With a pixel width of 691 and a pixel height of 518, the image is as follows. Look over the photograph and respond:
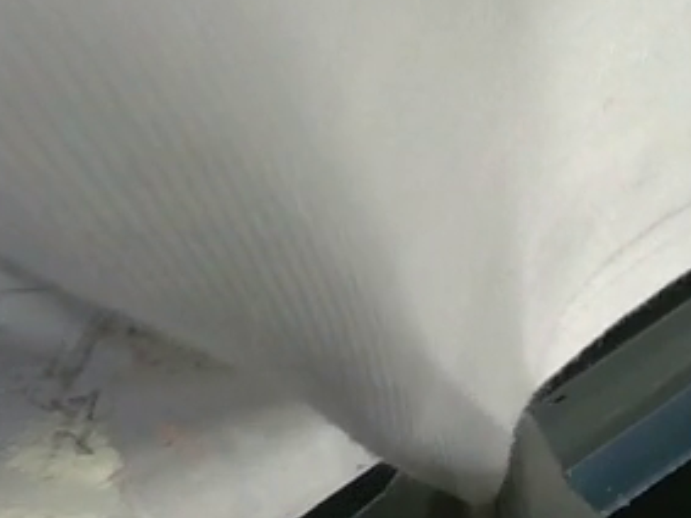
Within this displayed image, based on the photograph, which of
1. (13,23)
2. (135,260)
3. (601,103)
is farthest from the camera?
(601,103)

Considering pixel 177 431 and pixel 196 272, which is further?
pixel 177 431

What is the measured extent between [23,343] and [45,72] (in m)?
0.034

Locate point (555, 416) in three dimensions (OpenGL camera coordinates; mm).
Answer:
(54, -41, -241)

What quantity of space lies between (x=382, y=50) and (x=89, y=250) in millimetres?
28

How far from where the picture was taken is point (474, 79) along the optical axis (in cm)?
9.0

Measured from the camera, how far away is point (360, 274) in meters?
0.092

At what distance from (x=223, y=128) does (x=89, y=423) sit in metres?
0.048

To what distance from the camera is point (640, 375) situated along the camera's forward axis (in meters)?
0.255

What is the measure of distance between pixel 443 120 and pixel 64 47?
0.040 meters

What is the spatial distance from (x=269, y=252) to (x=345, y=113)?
0.045ft

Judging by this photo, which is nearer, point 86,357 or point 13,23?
point 13,23

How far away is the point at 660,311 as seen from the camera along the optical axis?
0.712ft

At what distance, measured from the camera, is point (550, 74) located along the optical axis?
3.82 inches

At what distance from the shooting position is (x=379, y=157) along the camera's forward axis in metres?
0.087

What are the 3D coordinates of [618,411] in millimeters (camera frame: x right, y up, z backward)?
(82, -46, -278)

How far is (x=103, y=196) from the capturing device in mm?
72

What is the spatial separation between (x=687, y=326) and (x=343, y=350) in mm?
169

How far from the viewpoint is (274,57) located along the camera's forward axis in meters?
0.071

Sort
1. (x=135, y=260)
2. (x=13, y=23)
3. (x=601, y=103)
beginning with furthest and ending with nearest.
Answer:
(x=601, y=103)
(x=135, y=260)
(x=13, y=23)

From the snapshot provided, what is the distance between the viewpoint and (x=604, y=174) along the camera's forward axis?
0.123 m

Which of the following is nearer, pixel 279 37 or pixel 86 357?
pixel 279 37

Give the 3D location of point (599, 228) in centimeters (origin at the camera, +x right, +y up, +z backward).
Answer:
(3.6, 0.4, -13.2)
